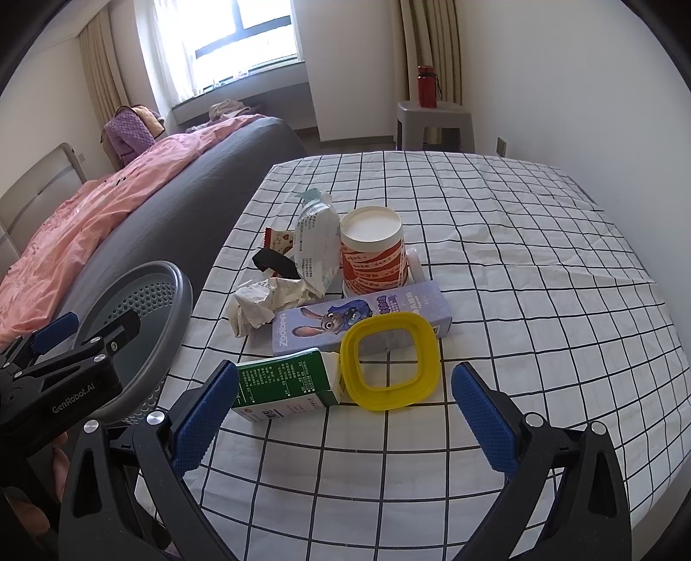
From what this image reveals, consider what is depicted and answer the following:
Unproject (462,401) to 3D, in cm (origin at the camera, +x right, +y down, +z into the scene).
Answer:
(4.9, 4.7, 9.6)

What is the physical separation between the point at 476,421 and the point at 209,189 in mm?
739

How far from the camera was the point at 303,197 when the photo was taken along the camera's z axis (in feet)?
0.79

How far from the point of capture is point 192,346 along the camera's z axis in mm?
250

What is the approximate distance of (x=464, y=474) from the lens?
0.471 ft

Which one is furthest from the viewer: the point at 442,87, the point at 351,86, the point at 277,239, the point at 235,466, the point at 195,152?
the point at 351,86

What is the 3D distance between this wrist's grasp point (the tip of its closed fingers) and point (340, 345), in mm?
76

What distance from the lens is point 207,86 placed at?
6.149ft

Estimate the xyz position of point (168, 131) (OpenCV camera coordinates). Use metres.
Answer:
(-1.673, -1.489, 1.746)

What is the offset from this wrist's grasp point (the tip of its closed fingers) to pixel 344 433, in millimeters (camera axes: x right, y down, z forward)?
(-2, 73, 53)

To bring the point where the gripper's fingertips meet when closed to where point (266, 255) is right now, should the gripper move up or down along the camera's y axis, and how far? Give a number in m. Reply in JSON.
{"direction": "up", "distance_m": 0.073}

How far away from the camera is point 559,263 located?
26.0cm

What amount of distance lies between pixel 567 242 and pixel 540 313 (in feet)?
0.54

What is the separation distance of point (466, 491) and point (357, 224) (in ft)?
0.76

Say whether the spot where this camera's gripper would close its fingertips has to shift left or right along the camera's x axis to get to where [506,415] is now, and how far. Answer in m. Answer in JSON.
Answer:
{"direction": "right", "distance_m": 0.051}

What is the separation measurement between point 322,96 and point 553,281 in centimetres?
197.6

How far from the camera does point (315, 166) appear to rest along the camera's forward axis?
522 millimetres

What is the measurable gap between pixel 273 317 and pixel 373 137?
198.8cm

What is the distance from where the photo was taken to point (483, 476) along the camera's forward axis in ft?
0.46

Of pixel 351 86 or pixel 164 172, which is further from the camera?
pixel 351 86

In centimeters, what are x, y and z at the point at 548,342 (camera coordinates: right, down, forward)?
(19.6, 5.2, 19.8)

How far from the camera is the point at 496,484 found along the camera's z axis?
0.13 metres

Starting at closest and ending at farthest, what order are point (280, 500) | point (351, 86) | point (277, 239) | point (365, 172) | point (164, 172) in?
point (280, 500) → point (277, 239) → point (365, 172) → point (164, 172) → point (351, 86)

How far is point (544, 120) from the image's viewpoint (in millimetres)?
575

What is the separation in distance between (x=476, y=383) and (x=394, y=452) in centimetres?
11.5

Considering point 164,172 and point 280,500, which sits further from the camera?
point 164,172

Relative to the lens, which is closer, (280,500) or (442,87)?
(280,500)
